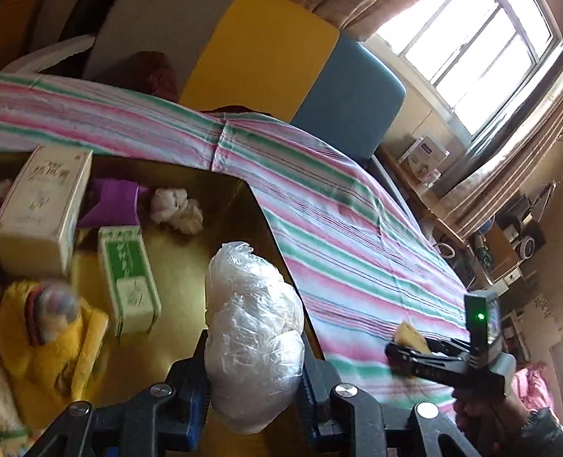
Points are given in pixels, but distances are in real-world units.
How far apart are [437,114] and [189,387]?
176.6 centimetres

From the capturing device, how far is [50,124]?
24.9 centimetres

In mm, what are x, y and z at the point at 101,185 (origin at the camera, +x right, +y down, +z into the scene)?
(-145, -40, 191)

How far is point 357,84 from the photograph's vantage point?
929 millimetres

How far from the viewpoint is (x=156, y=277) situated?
20.8 centimetres

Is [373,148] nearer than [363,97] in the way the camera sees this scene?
No

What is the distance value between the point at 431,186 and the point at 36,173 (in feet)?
5.965

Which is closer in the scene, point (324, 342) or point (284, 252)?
point (324, 342)

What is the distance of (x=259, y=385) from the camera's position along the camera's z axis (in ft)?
0.257

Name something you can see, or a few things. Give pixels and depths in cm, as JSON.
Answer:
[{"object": "cream carton", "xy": [42, 206], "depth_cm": 12.7}, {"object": "white wad", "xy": [176, 210], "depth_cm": 23.7}, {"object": "gold-lined tin box", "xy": [231, 201], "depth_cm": 28.2}, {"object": "yellow plush toy", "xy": [50, 341], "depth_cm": 9.4}, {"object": "green-and-white carton", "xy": [130, 282], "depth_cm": 15.3}, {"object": "striped bedsheet", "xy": [348, 229], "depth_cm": 47.4}]

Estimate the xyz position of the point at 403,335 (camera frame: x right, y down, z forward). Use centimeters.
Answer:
(17.0, 13.9, 33.2)

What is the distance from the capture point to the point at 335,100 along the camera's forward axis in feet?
3.092

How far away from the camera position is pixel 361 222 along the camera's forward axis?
20.51 inches

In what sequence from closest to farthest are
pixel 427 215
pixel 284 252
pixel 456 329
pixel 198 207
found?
pixel 198 207
pixel 284 252
pixel 456 329
pixel 427 215

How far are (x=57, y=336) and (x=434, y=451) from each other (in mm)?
162

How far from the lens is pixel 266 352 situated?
83mm

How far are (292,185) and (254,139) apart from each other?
105mm

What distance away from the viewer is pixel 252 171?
412 millimetres
